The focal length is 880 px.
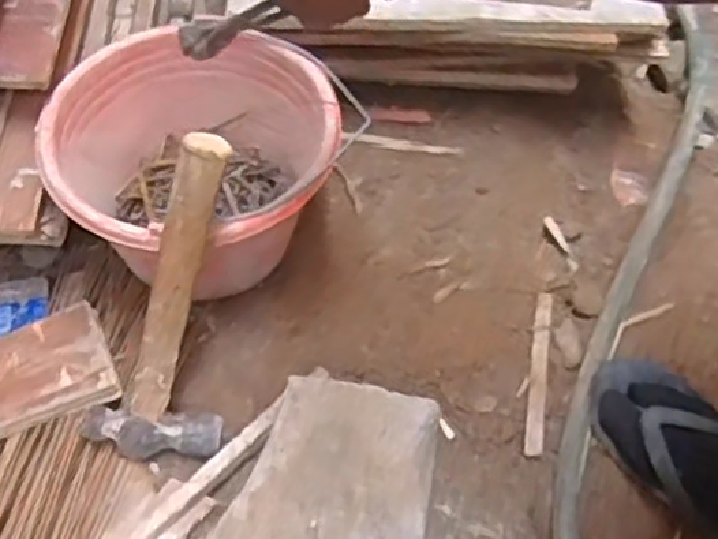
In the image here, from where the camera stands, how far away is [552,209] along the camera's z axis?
3.194ft

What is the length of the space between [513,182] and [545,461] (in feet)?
1.039

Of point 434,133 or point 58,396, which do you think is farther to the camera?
point 434,133

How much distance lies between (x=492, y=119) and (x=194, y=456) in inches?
19.61

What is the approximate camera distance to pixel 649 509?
2.602ft

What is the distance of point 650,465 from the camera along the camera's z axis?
0.794 meters

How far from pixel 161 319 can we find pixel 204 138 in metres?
0.152

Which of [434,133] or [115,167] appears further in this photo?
[434,133]

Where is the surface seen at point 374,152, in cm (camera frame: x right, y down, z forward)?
(1.7, -12.9, 96.0)

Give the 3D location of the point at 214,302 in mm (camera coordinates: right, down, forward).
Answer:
(-138, 31, 848)

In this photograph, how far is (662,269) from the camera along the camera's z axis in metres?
0.933

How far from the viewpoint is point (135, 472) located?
0.759 meters

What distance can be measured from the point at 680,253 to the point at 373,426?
440mm

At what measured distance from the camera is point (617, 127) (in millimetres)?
1051

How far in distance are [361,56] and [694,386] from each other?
45.6 cm

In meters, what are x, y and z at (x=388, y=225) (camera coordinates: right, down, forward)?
(0.030, -0.045, 0.905)

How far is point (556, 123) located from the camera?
102.9 centimetres

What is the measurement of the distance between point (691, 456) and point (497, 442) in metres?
0.161

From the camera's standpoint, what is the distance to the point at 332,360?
32.66 inches

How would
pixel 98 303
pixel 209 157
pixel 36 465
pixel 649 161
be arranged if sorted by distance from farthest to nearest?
pixel 649 161, pixel 98 303, pixel 36 465, pixel 209 157

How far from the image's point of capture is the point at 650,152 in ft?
3.395

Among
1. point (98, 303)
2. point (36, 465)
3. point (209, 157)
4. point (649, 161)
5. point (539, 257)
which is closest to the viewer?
point (209, 157)

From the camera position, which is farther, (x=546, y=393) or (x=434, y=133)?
(x=434, y=133)
